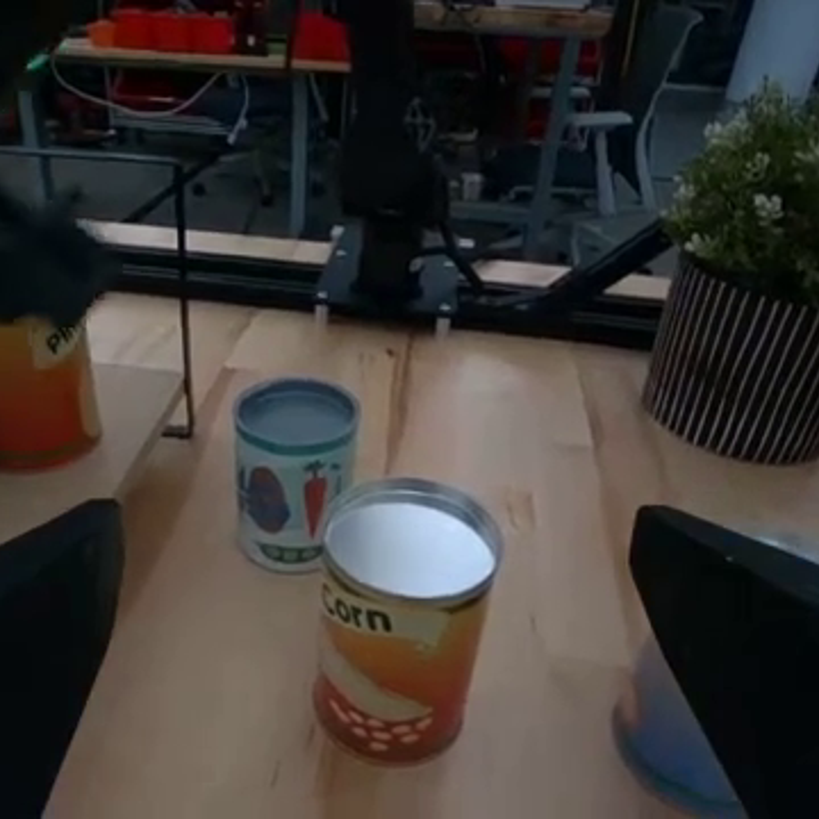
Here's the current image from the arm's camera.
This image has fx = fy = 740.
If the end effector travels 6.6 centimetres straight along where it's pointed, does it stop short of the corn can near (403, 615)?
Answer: Yes
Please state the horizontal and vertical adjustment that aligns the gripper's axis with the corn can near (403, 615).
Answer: Right: 1.6 centimetres; down: 10.2 centimetres
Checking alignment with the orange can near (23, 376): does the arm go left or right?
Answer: Left
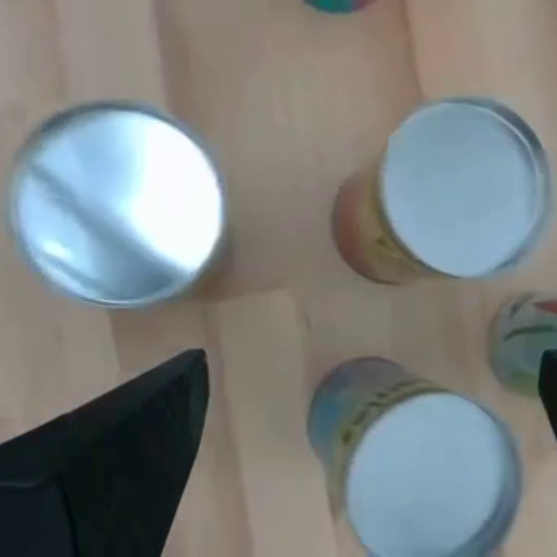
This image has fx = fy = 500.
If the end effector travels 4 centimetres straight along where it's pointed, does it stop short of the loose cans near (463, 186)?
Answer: Yes
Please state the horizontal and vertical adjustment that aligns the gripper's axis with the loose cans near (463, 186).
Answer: Right: 3.5 centimetres; up: 2.5 centimetres
